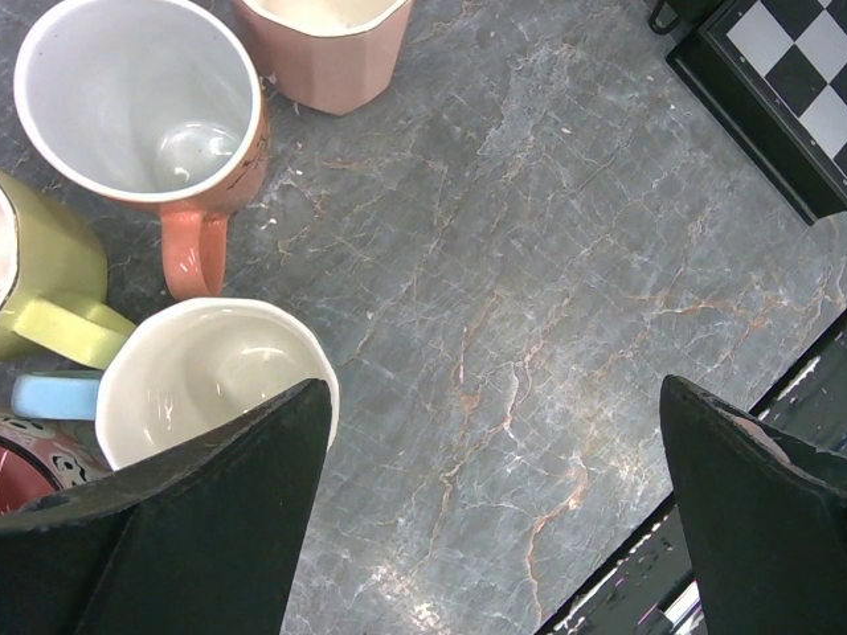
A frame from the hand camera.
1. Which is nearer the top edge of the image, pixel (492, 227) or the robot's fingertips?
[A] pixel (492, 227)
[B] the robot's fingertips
[A] pixel (492, 227)
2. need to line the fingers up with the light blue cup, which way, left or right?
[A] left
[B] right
[A] left
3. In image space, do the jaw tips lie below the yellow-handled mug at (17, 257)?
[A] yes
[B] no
[A] yes
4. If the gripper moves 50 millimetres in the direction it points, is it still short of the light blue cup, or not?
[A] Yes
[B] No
[B] No
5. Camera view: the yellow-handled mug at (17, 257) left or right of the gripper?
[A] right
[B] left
[B] left
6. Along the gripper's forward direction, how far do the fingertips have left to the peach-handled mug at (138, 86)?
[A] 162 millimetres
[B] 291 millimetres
[A] 162 millimetres
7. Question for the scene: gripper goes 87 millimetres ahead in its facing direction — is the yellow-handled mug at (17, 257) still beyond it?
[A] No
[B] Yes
[A] No
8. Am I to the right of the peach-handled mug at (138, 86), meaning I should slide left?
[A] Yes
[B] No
[A] Yes
